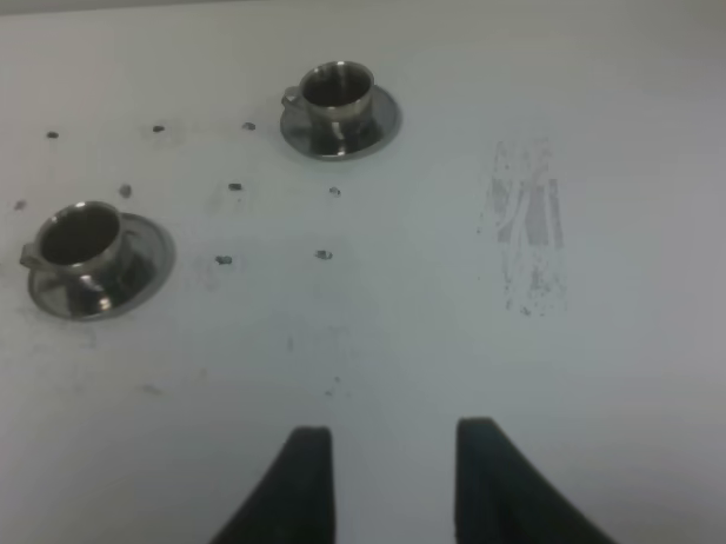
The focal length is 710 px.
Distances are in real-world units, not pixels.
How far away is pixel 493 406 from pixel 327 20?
1.432 ft

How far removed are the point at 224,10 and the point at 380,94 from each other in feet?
0.76

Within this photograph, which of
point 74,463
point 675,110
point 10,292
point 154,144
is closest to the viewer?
point 74,463

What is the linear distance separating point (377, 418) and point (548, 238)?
0.17 m

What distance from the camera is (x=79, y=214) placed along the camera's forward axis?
0.48 m

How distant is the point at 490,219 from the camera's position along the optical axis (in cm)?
49.5

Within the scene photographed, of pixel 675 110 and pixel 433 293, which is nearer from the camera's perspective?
pixel 433 293

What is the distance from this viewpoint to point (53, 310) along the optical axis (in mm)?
471

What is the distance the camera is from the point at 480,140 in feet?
1.81

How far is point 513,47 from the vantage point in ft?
2.05

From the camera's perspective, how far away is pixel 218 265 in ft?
1.61

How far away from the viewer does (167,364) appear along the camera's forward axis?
1.450 ft

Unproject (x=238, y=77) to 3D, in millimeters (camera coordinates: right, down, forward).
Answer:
(-111, -174, 637)

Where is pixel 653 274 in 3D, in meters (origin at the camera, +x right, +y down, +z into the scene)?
(0.183, 0.002, 0.451)

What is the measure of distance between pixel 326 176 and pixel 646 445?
29.2 centimetres

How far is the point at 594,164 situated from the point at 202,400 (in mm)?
321

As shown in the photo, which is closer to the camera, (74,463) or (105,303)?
(74,463)

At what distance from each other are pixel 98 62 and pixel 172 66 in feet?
0.25

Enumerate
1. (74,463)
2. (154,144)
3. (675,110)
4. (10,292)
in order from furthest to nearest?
(154,144) → (675,110) → (10,292) → (74,463)

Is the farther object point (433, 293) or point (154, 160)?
point (154, 160)

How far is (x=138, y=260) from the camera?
487 mm

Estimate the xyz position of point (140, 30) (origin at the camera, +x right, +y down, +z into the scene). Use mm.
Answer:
(-218, -237, 702)

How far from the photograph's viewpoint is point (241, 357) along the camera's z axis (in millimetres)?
440
